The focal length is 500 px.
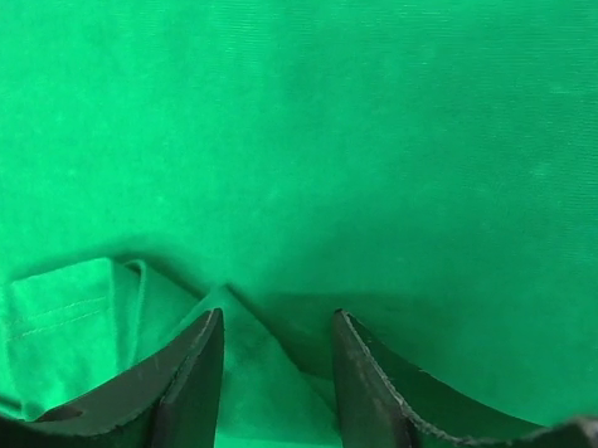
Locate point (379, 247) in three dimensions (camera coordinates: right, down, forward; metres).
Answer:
(0.022, 0.007, 0.139)

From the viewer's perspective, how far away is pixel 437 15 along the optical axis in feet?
0.396

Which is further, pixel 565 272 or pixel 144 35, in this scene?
pixel 144 35

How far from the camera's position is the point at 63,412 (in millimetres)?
71

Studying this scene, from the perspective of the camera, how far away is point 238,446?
0.172 meters

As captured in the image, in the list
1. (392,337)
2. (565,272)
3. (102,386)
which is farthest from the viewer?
(392,337)

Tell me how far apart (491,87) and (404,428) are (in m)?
0.086

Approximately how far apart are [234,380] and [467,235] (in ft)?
0.265

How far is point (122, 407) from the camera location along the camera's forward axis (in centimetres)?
7.4

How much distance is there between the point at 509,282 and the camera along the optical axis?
0.128 metres

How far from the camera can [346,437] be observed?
0.378 feet

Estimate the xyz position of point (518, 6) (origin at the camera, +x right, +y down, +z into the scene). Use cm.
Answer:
(4.8, -4.8, 11.5)

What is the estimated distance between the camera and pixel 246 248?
155 mm

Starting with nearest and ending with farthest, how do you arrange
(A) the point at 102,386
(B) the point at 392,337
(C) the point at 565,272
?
(A) the point at 102,386 < (C) the point at 565,272 < (B) the point at 392,337

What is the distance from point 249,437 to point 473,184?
0.102 meters

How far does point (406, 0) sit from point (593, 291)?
83mm

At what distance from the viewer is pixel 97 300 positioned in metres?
0.175

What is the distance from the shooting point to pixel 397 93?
0.419 feet

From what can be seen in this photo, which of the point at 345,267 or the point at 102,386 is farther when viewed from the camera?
the point at 345,267

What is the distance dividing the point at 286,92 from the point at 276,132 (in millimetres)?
11

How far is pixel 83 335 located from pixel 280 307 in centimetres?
8.3

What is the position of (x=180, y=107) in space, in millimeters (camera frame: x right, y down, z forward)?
(-36, -35, 151)
